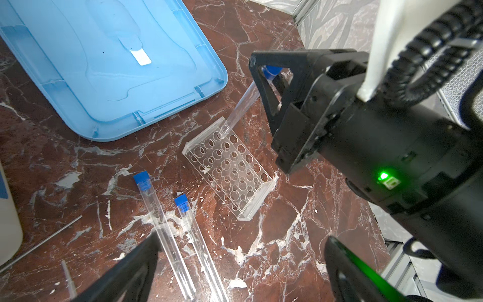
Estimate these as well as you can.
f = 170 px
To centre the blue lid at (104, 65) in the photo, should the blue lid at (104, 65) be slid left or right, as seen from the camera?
right
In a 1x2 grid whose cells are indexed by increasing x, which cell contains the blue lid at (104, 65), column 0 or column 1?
column 0
